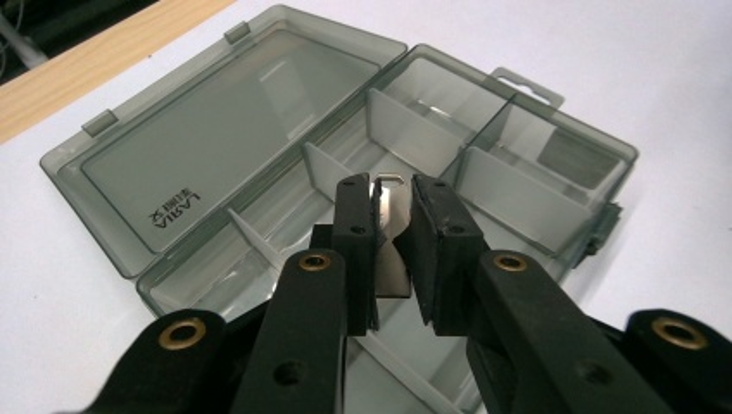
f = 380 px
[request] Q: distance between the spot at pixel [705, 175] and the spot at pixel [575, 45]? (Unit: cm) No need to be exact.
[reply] 12 centimetres
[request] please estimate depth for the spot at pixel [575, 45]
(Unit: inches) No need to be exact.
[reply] 11 inches
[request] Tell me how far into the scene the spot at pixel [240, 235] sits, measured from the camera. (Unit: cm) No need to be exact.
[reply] 20 centimetres
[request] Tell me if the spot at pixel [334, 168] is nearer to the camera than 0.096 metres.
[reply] Nope
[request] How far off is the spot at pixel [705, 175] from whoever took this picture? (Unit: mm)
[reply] 215 millimetres
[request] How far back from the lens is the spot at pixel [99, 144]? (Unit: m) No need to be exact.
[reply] 0.23 metres
